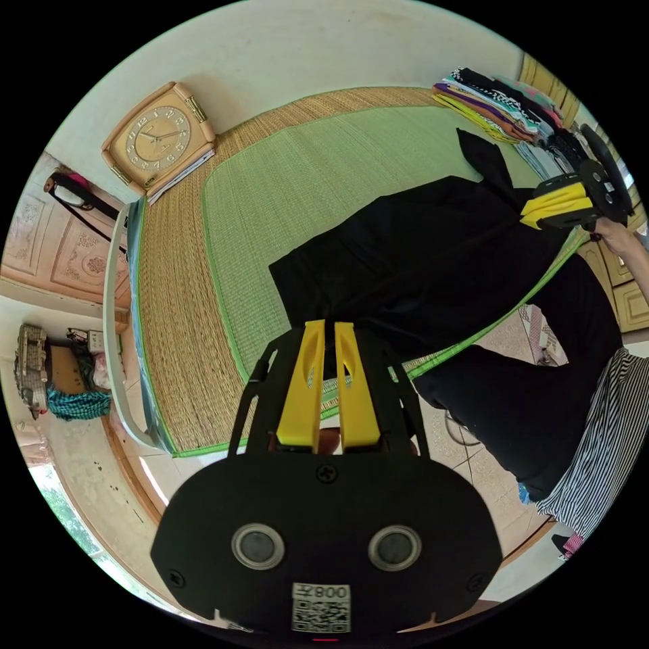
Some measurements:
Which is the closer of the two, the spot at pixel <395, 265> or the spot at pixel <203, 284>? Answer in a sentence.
The spot at pixel <395, 265> sits closer.
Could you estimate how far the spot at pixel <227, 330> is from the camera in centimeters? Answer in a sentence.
I'd estimate 41.0cm.
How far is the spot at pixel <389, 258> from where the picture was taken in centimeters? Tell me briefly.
Roughly 35.9cm from the viewpoint.
